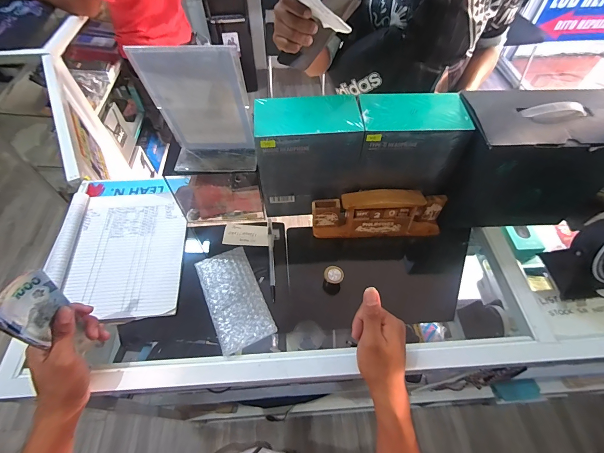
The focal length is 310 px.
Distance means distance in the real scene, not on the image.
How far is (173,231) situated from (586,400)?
1.717m

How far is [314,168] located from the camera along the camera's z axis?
0.508 metres

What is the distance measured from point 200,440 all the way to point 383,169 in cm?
134.8

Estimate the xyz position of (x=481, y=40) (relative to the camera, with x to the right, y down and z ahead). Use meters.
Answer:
(0.476, -0.494, 0.814)

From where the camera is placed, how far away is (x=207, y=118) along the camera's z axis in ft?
1.504

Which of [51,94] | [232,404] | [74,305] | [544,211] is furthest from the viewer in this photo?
[232,404]

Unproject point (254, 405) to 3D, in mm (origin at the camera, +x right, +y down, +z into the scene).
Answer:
(-162, 614, 1049)

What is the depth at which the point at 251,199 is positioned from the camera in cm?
55.6

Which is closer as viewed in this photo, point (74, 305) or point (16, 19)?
point (74, 305)

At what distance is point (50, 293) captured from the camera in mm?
383

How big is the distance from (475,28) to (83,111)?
1.245 m

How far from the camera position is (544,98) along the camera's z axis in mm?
478

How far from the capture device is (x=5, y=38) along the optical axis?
1.021 metres

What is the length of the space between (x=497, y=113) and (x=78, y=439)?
1787mm

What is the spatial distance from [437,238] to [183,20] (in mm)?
1391

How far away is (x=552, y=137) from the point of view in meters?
0.432

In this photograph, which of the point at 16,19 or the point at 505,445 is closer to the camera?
the point at 16,19

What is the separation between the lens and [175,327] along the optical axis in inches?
26.78

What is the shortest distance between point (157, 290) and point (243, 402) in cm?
71.2

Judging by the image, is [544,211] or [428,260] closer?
[544,211]

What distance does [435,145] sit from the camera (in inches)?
18.71

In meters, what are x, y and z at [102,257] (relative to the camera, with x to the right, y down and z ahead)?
(-0.352, 0.054, 0.538)

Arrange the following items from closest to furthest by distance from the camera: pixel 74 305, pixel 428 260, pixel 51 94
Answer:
pixel 74 305, pixel 428 260, pixel 51 94
